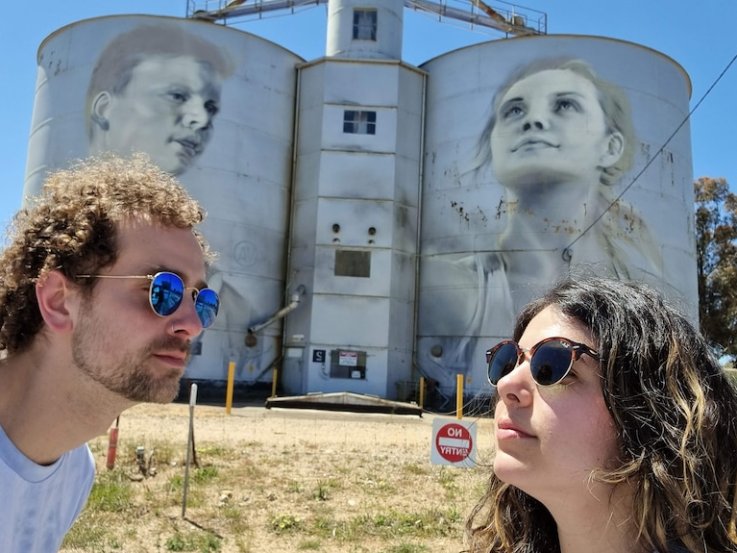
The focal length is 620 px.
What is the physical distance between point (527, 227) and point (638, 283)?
25.8 meters

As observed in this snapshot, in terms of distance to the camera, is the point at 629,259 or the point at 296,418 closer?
the point at 296,418

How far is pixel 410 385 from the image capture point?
28.2 m

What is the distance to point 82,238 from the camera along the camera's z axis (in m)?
2.14

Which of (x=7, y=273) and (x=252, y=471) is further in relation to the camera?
(x=252, y=471)

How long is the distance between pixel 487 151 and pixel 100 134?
57.4ft

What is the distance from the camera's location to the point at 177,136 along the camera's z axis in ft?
91.1

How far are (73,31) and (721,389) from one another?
33845mm

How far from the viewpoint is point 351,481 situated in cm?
923

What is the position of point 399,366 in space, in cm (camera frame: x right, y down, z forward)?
(141, 412, 2820)

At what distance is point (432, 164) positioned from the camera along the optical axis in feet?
97.7

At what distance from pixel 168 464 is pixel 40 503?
8.49m

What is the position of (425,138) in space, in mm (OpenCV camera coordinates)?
(2790, -6747, 30326)

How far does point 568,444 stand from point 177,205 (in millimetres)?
1592

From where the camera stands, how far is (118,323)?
6.95ft

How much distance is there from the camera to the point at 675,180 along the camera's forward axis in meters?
28.9

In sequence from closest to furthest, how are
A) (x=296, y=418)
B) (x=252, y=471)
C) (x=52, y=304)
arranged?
(x=52, y=304)
(x=252, y=471)
(x=296, y=418)

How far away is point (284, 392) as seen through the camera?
28.3m

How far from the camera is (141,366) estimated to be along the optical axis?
212 centimetres

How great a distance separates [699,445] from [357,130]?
28.2 m

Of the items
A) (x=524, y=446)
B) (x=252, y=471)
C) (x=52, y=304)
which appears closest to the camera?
(x=524, y=446)

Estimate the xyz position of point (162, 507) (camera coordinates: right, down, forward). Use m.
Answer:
(-2.49, 2.80, 7.55)

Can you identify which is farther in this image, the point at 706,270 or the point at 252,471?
the point at 706,270
